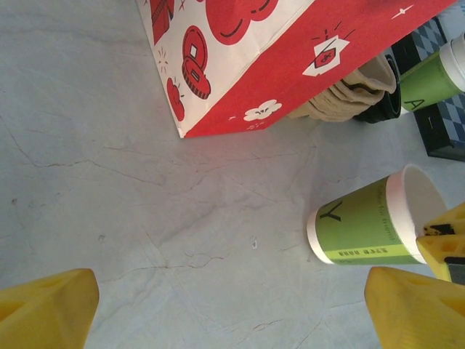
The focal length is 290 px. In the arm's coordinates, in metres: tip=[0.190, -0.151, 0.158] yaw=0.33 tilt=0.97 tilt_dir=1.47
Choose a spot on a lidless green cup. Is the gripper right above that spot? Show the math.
Lidless green cup: pixel (372, 225)
Spot straight below the gripper: (125, 289)
Error right in the picture ≈ 0.171 m
Error up in the picture ≈ 0.048 m
Picture right, in the arm's axes = (cos(yaw), sin(yaw)) = (cos(0.33), sin(0.33)) = (0.946, 0.324)
Picture up, in the arm's axes = (-sin(yaw), cos(yaw)) = (-0.324, 0.946)
Move = error right × picture right + error up × picture up = 0.171 × (0.946, 0.324) + 0.048 × (-0.324, 0.946) = (0.146, 0.101) m
New position = tip + move = (0.190, -0.151) + (0.146, 0.101) = (0.336, -0.050) m
Length of the move = √(0.146² + 0.101²) = 0.178 m
Lined up (within 0.02 m)? 0.178 ≥ 0.02, so no
